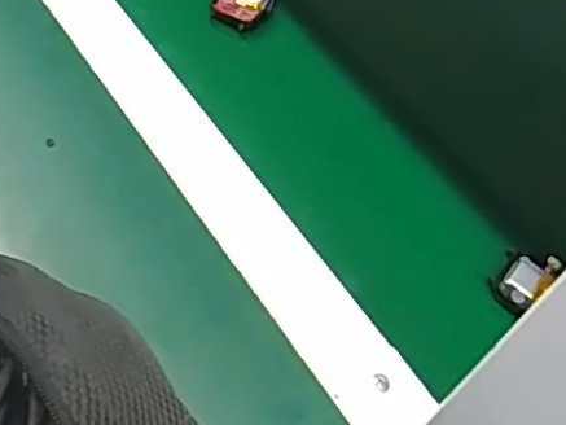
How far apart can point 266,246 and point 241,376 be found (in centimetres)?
7.1

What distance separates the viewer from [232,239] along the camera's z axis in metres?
0.409

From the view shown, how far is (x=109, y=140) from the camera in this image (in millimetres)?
432

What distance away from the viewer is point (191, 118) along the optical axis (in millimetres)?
450

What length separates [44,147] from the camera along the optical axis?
42.7cm

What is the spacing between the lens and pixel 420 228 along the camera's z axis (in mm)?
420

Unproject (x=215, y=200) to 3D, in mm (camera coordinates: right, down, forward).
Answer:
(-38, -8, 420)

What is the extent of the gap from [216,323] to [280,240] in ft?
0.191

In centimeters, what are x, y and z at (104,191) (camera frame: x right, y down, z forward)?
(-10.1, -1.3, 41.5)

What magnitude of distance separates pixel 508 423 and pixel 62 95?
1.031 feet

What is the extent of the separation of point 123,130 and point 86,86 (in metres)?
0.044

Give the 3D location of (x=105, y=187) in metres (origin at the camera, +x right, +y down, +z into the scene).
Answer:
(-0.100, -0.015, 0.416)

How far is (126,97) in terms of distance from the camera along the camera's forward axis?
449mm

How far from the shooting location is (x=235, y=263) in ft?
1.321

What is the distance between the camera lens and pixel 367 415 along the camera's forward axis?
0.374 m

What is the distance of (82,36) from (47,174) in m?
0.107

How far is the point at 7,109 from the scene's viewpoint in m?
0.439

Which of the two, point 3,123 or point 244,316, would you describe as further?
point 3,123
